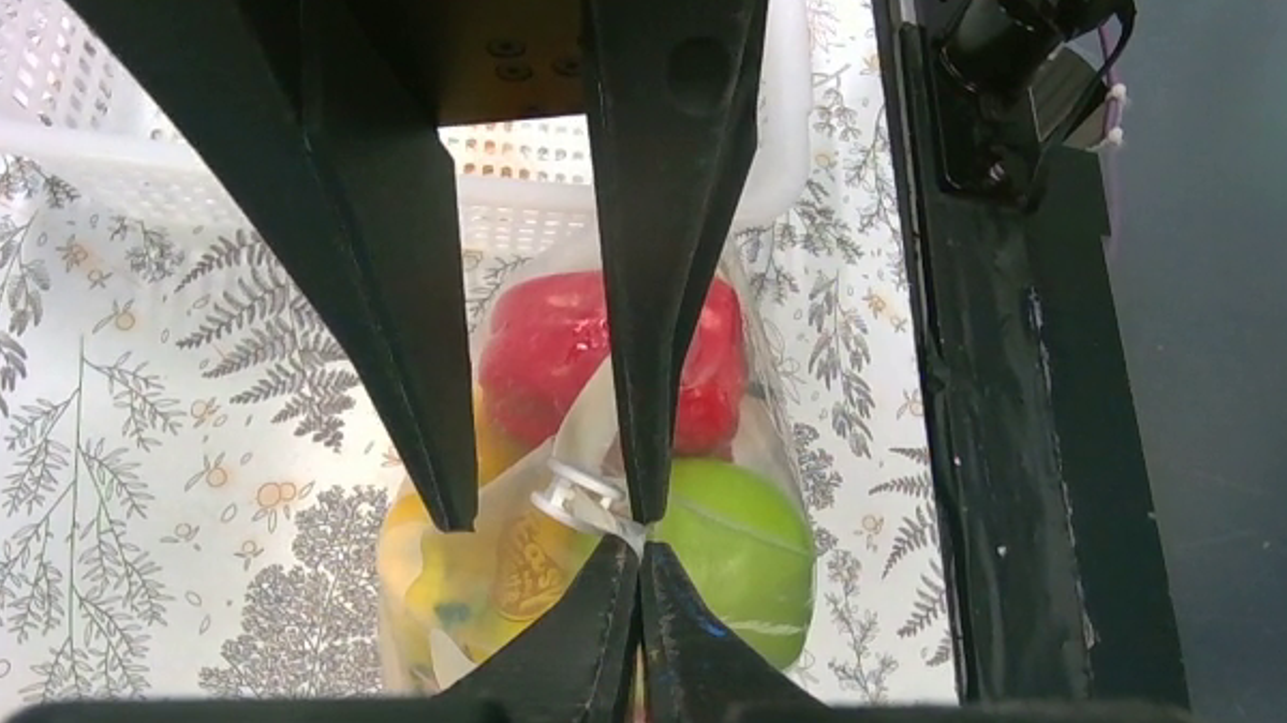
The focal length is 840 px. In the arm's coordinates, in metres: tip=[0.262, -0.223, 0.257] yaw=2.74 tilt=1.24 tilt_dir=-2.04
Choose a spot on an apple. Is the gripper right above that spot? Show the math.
Apple: pixel (738, 546)
Going straight down, the gripper lands at: (539, 682)
Gap right in the picture ≈ 0.042 m
Gap up in the picture ≈ 0.023 m
Picture right, in the arm's axes = (cos(yaw), sin(yaw)) = (cos(2.74), sin(2.74)) = (-0.920, 0.391)
Picture up, in the arm's axes = (-sin(yaw), cos(yaw)) = (-0.391, -0.920)
Move = gap right · picture right + gap up · picture up = 0.042 · (-0.920, 0.391) + 0.023 · (-0.391, -0.920) = (-0.048, -0.005) m
Goal = tip + move = (0.262, -0.223) + (-0.048, -0.005) = (0.214, -0.228) m
Distance to move = √((-0.048)² + (-0.005)²) = 0.048 m
Lined up (within 0.02 m)? 0.048 ≥ 0.02, so no
